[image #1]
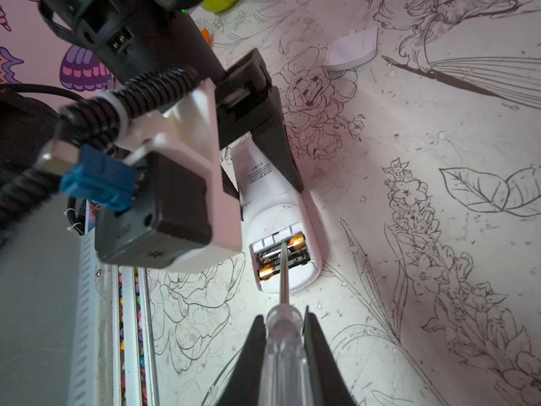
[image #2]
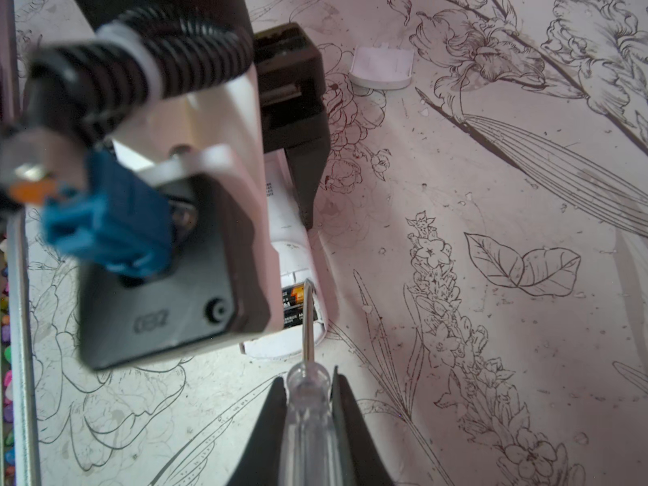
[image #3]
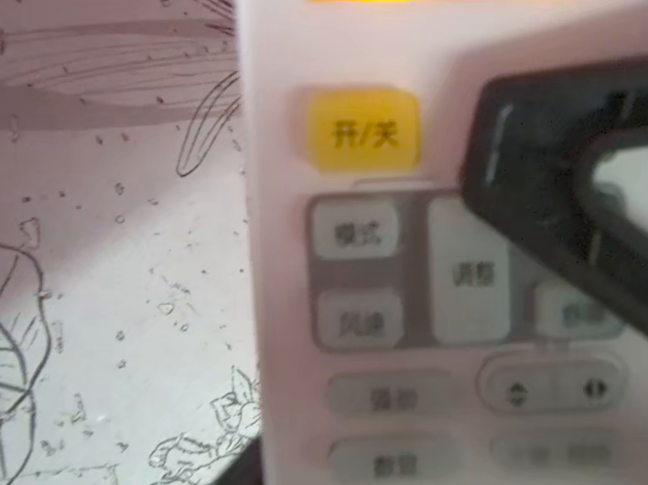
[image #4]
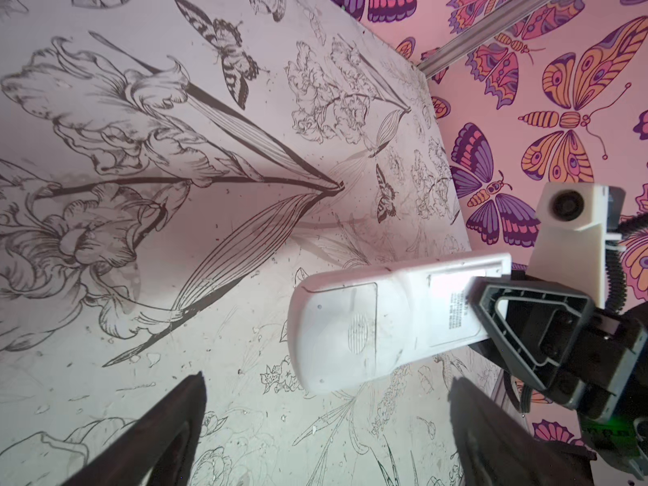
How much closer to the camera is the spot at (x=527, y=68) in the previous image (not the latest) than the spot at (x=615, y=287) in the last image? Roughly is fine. 138 mm
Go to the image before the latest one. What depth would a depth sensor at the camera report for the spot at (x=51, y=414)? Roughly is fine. 173 mm
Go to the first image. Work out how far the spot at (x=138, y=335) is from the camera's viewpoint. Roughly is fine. 257 mm
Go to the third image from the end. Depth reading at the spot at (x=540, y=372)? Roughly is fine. 161 mm
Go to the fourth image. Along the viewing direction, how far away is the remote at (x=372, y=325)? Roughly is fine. 138 mm
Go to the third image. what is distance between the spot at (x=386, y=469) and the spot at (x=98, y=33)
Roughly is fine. 138 mm
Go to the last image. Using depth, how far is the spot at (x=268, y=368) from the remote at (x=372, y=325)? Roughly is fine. 122 mm
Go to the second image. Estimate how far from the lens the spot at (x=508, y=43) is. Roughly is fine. 231 mm
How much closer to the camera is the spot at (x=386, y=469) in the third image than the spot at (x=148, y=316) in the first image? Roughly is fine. 175 mm
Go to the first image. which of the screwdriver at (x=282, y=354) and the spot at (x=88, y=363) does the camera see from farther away The spot at (x=88, y=363)
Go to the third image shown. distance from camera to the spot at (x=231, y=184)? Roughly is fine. 191 mm
